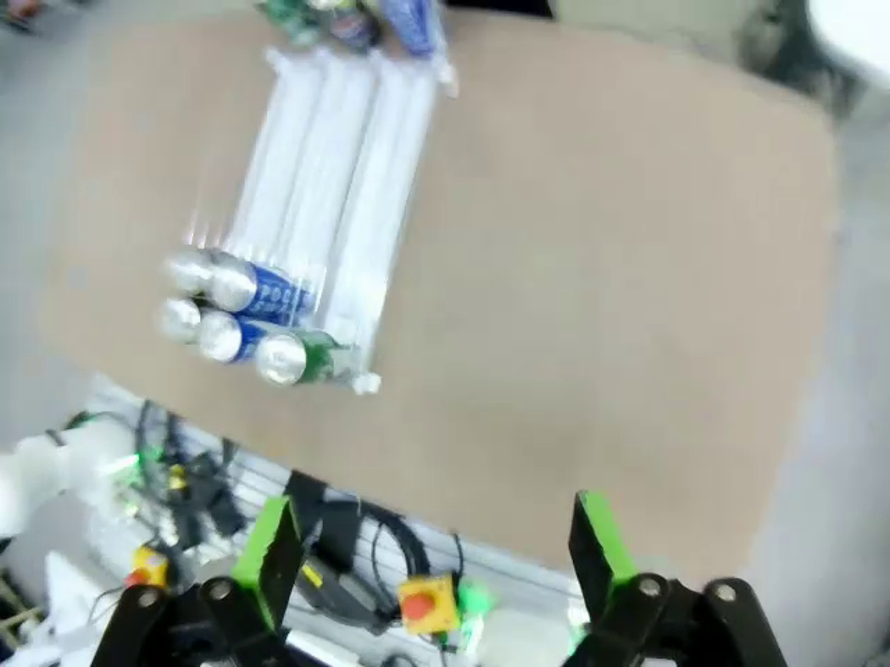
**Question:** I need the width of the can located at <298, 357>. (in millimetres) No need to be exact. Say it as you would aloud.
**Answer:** Forty-six millimetres

